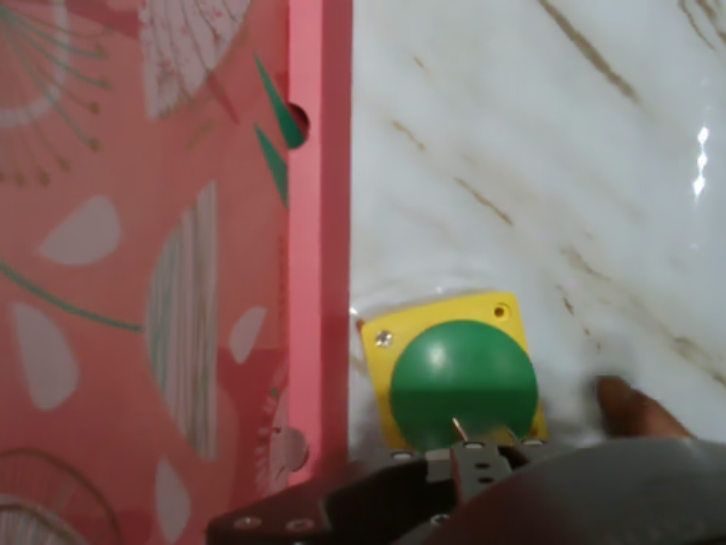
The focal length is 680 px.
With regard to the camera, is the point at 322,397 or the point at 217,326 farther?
the point at 322,397

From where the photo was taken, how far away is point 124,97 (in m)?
0.213

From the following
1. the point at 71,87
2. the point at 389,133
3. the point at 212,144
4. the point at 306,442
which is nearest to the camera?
the point at 71,87

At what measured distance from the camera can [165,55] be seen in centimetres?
23.2

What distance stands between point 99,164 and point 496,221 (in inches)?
8.51

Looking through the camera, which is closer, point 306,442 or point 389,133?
point 306,442

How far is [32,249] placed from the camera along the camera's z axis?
180 mm

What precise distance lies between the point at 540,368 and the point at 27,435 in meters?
0.261

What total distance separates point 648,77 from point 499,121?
8.3 cm

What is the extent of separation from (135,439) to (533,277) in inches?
8.75

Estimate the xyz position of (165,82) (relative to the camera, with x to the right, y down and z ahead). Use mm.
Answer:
(-67, -64, 232)

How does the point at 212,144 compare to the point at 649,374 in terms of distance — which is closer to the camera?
the point at 212,144

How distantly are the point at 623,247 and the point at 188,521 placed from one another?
25.6 cm

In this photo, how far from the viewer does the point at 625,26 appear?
361mm

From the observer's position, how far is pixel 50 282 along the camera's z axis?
18.6cm

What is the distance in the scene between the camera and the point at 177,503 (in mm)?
245

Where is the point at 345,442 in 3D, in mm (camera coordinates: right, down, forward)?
(-9, 88, 355)

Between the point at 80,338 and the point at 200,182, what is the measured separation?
3.16 inches

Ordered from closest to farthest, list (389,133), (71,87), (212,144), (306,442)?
(71,87) → (212,144) → (306,442) → (389,133)

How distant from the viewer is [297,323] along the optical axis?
325 mm

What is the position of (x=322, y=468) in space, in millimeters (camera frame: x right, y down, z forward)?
(-19, 95, 332)

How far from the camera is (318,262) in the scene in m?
0.325

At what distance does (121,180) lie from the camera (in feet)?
0.697
